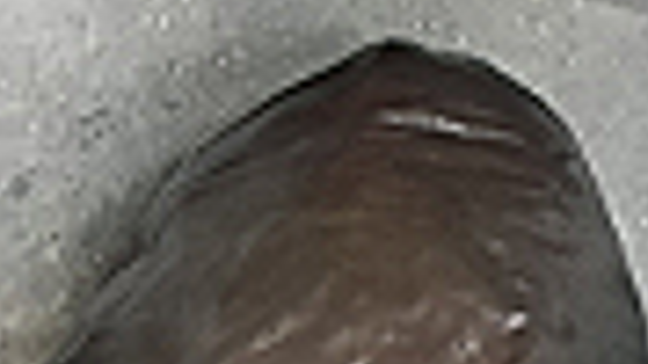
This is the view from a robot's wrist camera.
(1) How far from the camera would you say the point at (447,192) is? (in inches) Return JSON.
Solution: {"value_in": 10.6}
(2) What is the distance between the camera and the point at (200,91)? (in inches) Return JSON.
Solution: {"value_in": 17.3}
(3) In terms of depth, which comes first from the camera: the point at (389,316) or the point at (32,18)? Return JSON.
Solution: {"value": "point at (389,316)"}
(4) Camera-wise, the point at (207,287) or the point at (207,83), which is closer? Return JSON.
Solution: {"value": "point at (207,287)"}
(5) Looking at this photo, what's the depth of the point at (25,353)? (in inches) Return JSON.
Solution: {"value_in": 15.3}
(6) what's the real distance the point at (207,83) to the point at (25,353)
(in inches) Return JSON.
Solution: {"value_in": 7.9}
